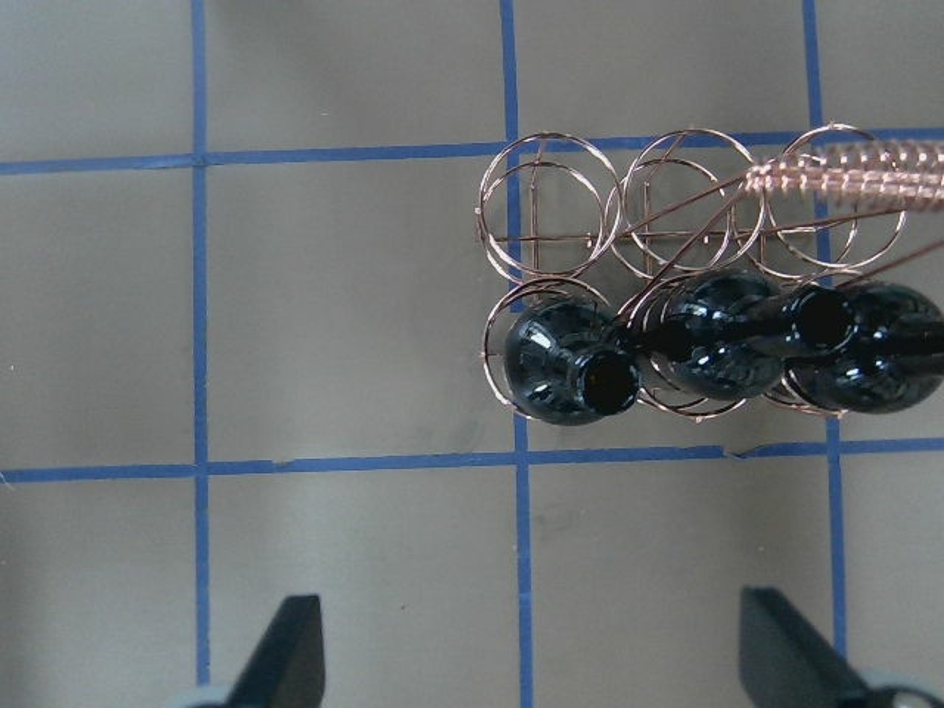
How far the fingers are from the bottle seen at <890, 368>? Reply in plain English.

The gap between the jaw tips and the bottle seen at <890, 368> is about 10.8 in.

